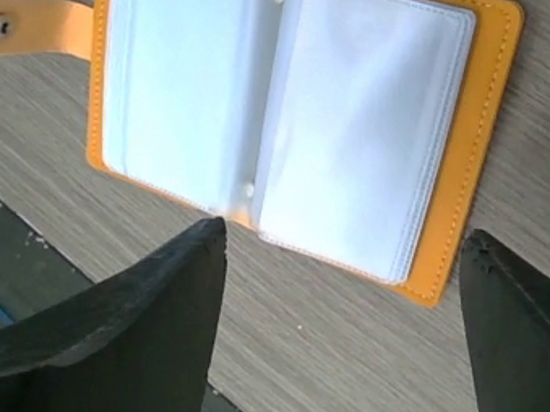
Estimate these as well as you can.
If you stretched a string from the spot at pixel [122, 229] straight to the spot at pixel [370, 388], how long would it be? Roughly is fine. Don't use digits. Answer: Thirteen centimetres.
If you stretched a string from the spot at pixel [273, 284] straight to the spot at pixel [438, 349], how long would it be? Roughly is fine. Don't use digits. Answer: Seven centimetres.
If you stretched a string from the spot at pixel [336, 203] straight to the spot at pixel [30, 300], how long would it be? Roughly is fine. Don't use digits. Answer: Nineteen centimetres.
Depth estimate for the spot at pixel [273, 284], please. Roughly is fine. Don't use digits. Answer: Twenty-five centimetres.
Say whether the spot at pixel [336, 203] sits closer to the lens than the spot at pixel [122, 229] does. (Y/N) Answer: Y.
